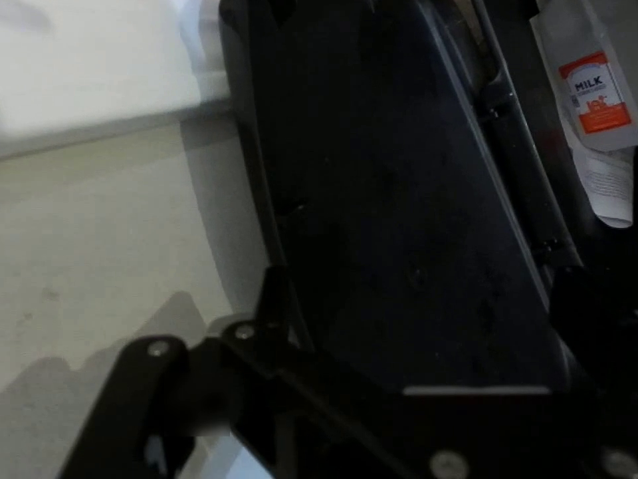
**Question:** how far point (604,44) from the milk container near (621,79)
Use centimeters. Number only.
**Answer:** 4.9

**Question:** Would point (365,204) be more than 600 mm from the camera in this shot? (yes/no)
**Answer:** No.

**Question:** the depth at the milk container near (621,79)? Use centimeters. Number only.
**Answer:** 60.2

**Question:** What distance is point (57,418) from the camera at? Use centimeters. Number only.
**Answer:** 13.6

